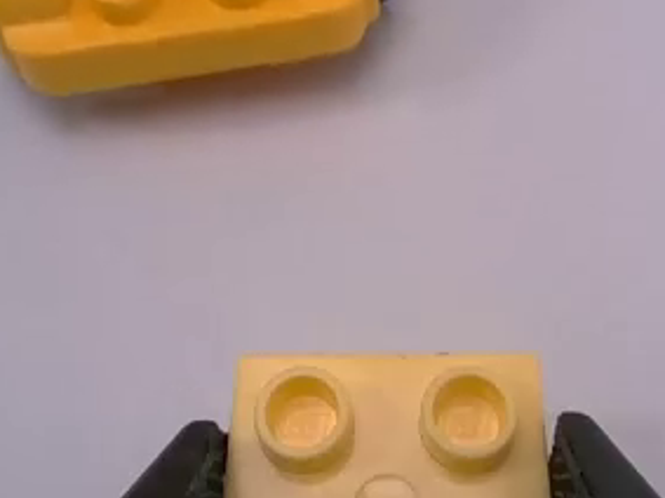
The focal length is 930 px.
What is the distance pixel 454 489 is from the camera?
93mm

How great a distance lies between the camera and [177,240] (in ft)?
0.438

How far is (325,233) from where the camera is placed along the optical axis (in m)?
0.133

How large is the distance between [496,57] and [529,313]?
0.045 meters

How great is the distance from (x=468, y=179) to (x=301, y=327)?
1.30 inches

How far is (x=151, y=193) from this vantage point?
0.138 meters

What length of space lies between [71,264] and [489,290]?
0.192 feet

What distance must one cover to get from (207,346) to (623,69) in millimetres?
77

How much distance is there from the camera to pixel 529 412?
0.096 meters

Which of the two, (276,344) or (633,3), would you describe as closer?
(276,344)

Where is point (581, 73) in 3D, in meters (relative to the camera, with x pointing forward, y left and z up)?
(0.143, -0.040, 0.028)

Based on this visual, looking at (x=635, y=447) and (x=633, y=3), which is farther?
(x=633, y=3)

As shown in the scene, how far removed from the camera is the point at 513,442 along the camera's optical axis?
9.3cm

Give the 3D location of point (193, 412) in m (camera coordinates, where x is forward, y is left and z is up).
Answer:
(0.121, 0.017, -0.020)

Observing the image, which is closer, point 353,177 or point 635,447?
point 635,447

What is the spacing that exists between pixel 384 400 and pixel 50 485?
0.047 m

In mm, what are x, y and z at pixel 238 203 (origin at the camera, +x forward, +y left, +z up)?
(136, 14, 7)

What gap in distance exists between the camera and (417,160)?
137 millimetres

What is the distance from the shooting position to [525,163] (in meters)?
0.136

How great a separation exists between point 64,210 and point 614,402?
8.1 cm

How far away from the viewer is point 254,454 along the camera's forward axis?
0.096 metres
